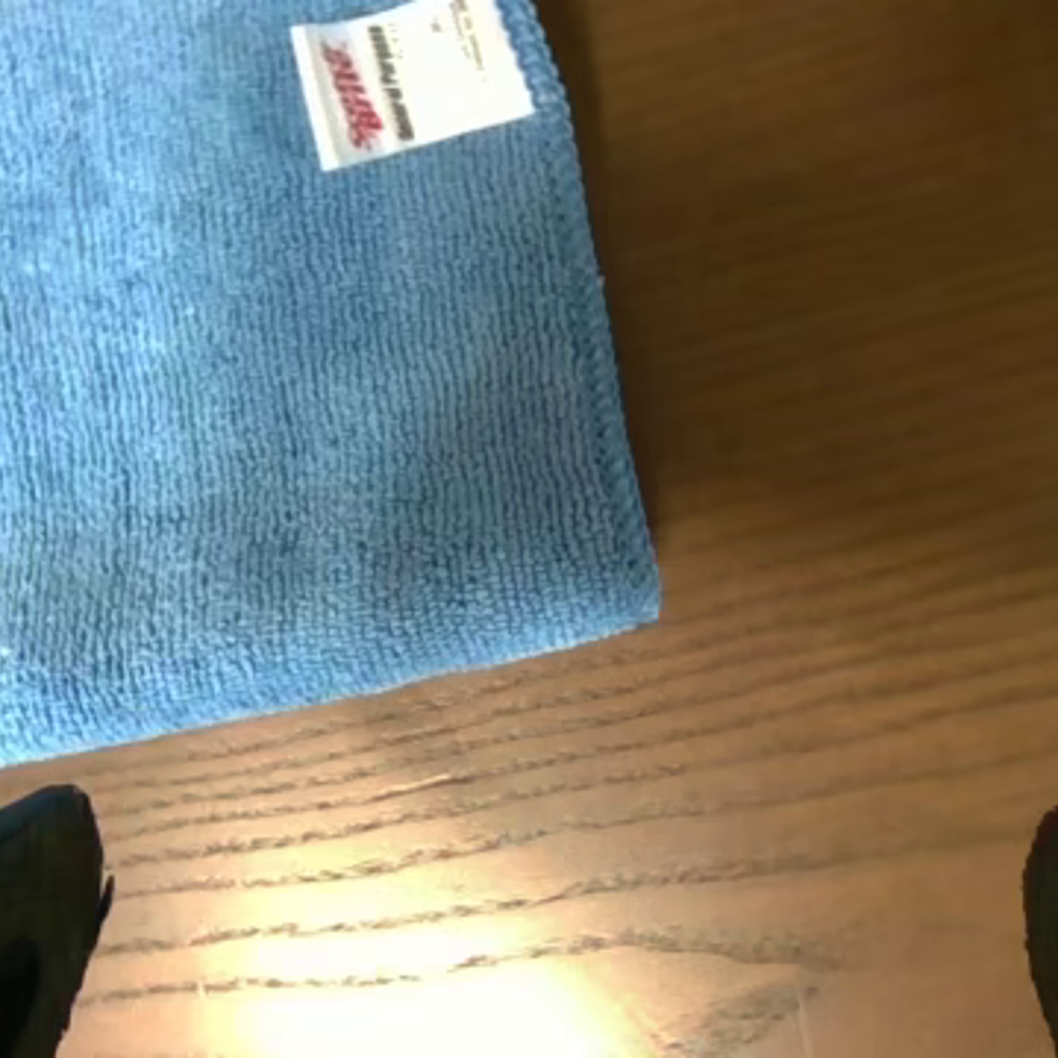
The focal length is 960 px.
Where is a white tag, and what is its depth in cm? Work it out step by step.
Pixel: (409, 72)
Opposite edges: (307, 100), (512, 49)
Size in pixels = √((512 - 307)² + (100 - 49)²) = 211 px
True size ≈ 3.3 cm
Distance from the camera = focal length × true size / size in pixels = 960 × 3.3 / 211 = 15.0 cm
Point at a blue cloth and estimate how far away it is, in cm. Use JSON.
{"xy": [130, 454], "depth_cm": 15.6}
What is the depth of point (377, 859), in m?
0.17
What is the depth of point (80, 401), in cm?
15.6
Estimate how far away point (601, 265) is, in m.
0.16
